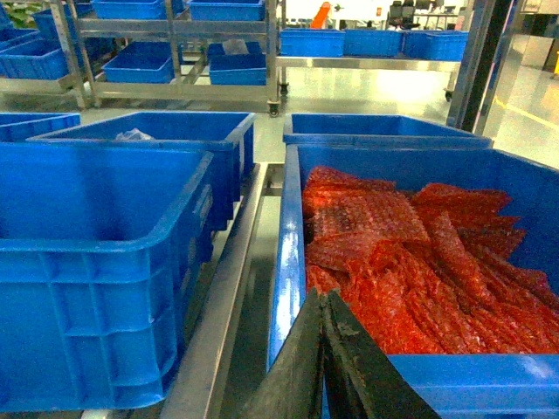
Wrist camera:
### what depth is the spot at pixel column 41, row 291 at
around 24.3 cm

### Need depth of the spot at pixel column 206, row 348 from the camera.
around 34.0 cm

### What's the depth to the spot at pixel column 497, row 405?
around 14.3 cm

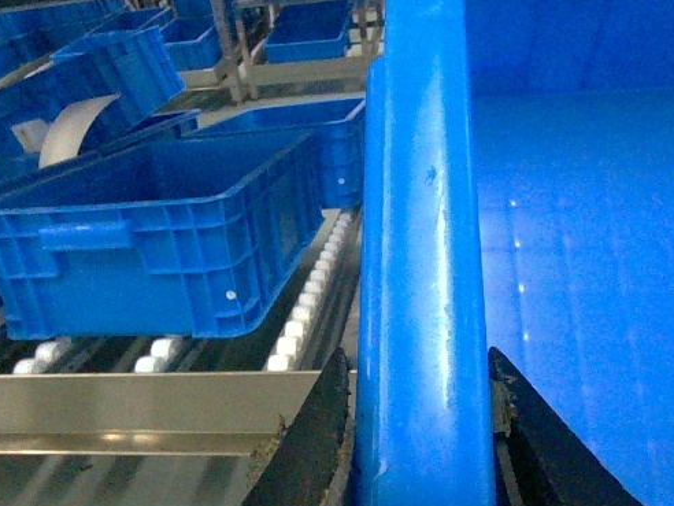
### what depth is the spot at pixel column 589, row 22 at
around 23.5 cm

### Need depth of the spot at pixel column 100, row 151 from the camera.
around 99.4 cm

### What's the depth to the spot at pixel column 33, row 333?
around 65.0 cm

